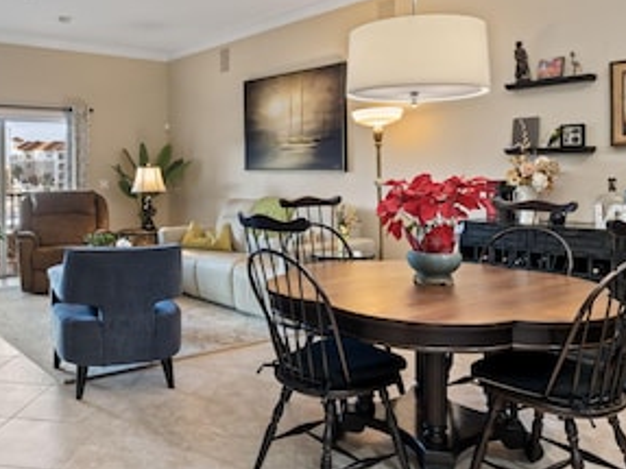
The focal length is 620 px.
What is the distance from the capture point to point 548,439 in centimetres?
320

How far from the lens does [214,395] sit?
12.0 feet

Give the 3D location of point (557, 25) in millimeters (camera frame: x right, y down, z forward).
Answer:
(1639, -1473, 4591)

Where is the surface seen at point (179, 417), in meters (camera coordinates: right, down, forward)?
(-0.73, 0.96, 3.32)

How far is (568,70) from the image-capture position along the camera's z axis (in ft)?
14.9

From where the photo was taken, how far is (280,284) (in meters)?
2.79

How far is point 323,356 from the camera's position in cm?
267

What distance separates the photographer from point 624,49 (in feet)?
14.1

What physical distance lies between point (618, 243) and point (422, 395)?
178 centimetres

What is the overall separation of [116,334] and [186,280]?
268 cm

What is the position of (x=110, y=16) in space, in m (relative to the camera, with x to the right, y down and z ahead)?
(-2.19, -2.35, 6.25)

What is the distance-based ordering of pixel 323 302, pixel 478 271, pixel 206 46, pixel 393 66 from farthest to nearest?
1. pixel 206 46
2. pixel 478 271
3. pixel 393 66
4. pixel 323 302

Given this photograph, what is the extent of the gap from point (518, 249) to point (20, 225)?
4910 millimetres

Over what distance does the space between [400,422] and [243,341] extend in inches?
71.7

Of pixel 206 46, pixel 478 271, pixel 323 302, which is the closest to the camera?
pixel 323 302

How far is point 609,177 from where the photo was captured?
4.46m

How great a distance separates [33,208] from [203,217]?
7.28ft

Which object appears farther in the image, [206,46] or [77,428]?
[206,46]

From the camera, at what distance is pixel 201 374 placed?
4.01 m

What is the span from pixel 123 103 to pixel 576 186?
5.53 meters

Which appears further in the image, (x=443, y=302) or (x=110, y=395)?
(x=110, y=395)

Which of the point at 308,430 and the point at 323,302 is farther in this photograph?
the point at 308,430

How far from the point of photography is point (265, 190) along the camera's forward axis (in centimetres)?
705
